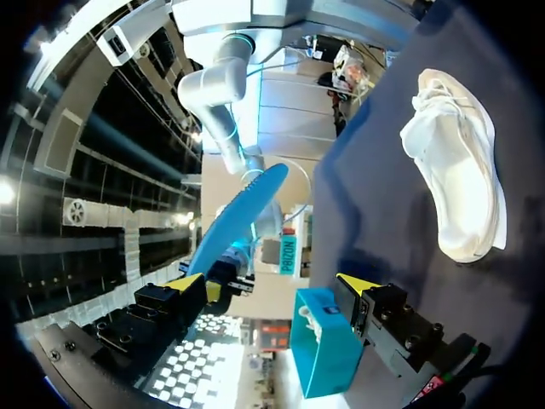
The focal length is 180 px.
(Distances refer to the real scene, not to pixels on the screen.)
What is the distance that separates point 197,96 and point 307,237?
5.704 feet

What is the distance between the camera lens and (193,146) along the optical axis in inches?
260.96

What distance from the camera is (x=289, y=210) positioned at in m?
2.233

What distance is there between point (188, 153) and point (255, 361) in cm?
822.3

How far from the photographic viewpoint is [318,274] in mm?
835

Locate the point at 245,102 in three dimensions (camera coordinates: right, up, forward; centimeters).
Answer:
(-27.2, 114.1, 168.7)

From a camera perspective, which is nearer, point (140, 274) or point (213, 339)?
point (140, 274)

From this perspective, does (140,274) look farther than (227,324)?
No

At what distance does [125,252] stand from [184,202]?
3527mm

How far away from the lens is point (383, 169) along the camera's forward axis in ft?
1.253

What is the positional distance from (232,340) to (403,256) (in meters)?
7.037

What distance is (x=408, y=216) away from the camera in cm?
28.9

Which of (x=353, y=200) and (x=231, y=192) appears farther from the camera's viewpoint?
(x=231, y=192)

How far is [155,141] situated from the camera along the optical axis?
4528 millimetres

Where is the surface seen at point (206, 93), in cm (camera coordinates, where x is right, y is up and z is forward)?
(-16.5, 29.5, 37.1)

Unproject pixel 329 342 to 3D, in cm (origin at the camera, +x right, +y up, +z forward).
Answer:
(14.4, -32.5, 33.4)

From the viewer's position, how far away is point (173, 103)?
470.6 cm

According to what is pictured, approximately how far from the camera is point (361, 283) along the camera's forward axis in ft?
0.264

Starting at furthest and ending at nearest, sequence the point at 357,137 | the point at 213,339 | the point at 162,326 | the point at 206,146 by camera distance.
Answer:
the point at 213,339 → the point at 206,146 → the point at 357,137 → the point at 162,326

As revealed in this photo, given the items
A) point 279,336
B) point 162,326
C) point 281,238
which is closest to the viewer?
point 162,326

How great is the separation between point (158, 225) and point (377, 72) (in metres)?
6.642

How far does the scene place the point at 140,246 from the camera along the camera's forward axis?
14.626ft

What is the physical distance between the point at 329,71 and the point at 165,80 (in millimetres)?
5045
